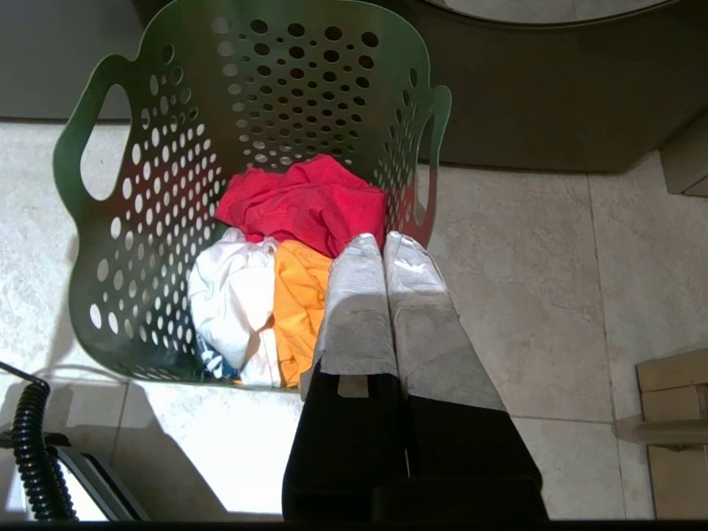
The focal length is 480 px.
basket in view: YES
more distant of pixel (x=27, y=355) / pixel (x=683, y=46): Pixel (x=27, y=355)
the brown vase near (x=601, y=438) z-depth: Brown vase not visible
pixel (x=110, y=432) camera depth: 63.0 centimetres
